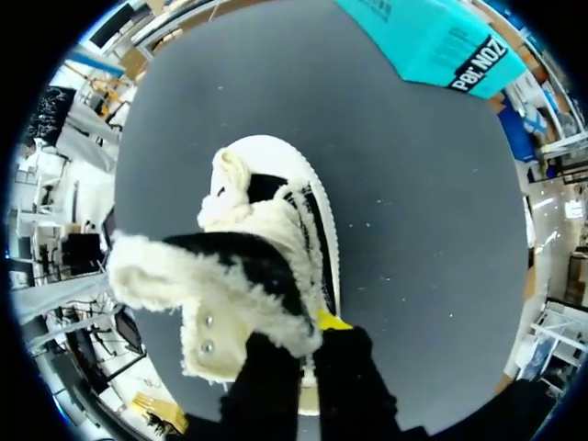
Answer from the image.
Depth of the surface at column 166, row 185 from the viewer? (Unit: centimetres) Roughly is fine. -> Roughly 19 cm.
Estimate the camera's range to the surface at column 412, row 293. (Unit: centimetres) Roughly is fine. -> Its depth is about 17 cm.
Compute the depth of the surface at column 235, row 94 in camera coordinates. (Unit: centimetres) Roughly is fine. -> 18 cm, roughly.
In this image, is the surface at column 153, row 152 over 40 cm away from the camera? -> no
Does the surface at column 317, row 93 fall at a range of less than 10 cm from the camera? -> no
